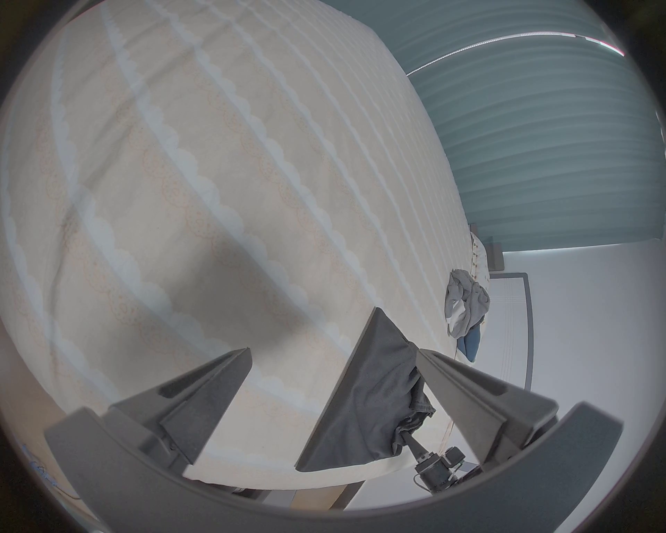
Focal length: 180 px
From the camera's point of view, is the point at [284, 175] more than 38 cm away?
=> no
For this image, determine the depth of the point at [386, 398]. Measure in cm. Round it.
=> 23
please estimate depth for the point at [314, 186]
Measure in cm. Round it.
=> 18
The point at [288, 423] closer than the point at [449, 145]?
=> yes
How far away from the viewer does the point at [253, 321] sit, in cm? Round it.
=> 13
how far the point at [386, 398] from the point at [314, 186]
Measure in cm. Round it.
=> 30
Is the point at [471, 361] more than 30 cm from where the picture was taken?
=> yes
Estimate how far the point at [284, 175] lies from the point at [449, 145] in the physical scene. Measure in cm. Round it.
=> 148
